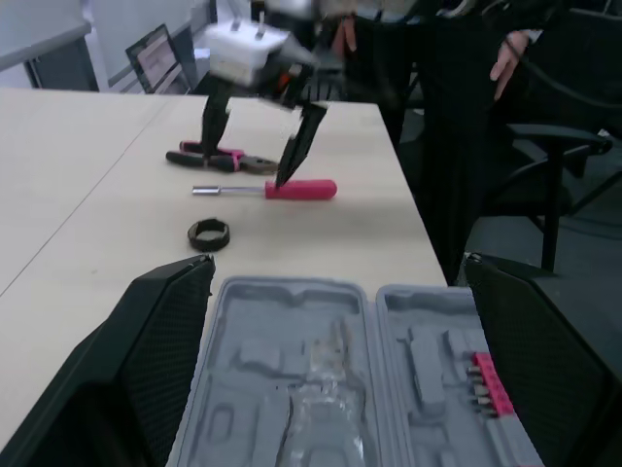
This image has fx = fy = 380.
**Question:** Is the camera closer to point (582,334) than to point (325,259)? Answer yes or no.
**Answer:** Yes.

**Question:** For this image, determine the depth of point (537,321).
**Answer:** 6.9 cm.

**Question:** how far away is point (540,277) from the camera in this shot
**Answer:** 7.4 cm.

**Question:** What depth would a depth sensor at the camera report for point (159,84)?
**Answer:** 109.4 cm.

